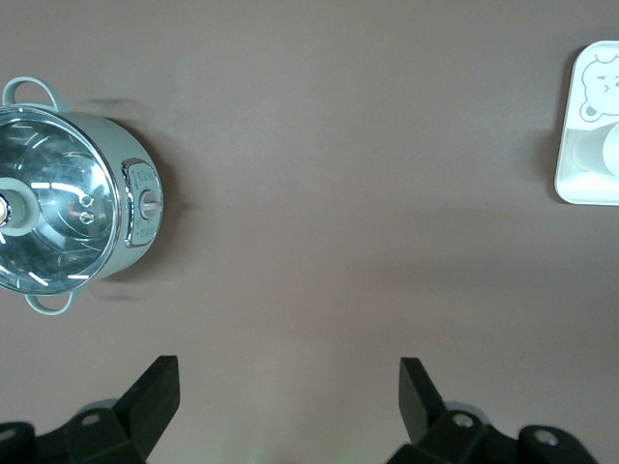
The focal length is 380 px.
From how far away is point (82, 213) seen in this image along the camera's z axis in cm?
53.8

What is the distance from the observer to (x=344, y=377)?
63.3cm

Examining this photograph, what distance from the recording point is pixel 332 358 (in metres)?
0.628

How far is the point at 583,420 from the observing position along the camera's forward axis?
24.28 inches

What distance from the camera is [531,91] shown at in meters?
0.530

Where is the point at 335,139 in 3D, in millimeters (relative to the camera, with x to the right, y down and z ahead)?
(34, -145, 562)

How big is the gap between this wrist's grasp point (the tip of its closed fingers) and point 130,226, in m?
0.404

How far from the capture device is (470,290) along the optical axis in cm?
59.0

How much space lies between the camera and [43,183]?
1.752ft

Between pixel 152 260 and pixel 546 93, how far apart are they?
65.3 centimetres

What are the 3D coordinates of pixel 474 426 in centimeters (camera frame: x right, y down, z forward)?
(4.4, 5.2, 10.1)

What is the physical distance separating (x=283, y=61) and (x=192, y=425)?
25.04 inches

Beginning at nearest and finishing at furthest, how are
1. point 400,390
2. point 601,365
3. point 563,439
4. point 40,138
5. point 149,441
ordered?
point 563,439
point 149,441
point 400,390
point 40,138
point 601,365

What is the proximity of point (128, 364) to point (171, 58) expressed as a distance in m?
0.517

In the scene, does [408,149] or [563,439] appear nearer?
[563,439]

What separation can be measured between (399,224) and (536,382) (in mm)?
349

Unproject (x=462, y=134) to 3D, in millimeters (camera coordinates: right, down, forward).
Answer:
(220, -149, 548)

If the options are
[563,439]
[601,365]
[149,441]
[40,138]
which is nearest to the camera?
[563,439]

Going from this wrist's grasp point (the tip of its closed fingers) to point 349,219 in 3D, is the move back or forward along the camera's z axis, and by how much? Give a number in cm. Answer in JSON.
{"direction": "forward", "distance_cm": 41.8}

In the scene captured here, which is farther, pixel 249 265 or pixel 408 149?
pixel 249 265

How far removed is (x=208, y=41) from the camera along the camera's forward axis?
0.548m

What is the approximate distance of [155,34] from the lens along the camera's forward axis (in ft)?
1.810

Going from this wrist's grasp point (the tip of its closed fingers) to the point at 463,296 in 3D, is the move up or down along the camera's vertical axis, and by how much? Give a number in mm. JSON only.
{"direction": "down", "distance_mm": 33}

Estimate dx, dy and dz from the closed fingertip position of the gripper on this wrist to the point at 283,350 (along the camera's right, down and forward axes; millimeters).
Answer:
(-38, 130, 467)

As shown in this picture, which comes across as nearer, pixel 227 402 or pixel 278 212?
pixel 278 212

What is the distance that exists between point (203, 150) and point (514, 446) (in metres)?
0.561

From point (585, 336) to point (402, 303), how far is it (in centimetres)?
29.4
